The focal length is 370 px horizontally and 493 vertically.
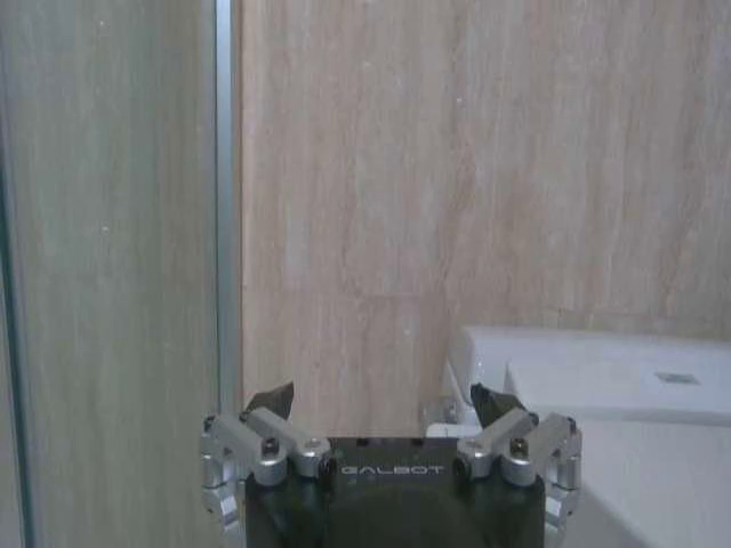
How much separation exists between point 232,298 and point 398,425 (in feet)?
1.15

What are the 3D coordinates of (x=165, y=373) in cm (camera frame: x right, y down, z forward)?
(-36.5, 12.6, 65.9)

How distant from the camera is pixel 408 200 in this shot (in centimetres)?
66.5

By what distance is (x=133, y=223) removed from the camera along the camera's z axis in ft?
2.10

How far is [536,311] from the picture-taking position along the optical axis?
27.19 inches

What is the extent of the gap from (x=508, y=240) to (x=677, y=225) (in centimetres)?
30.6

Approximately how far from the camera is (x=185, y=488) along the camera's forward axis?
665mm

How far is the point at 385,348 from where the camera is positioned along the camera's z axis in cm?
69.1

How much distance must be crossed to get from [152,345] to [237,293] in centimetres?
15.9

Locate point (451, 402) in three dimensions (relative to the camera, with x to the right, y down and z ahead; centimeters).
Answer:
(12.1, 13.9, 55.8)

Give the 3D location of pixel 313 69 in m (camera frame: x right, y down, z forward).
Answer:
(-0.100, -0.274, 0.647)

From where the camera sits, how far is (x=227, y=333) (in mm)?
660

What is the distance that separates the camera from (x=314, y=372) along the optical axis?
69.4cm

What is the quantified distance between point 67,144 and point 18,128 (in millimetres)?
87

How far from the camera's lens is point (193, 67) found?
62.2 cm

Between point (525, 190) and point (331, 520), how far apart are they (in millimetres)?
645

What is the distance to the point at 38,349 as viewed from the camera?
65.0cm

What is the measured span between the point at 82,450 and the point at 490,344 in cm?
72.1
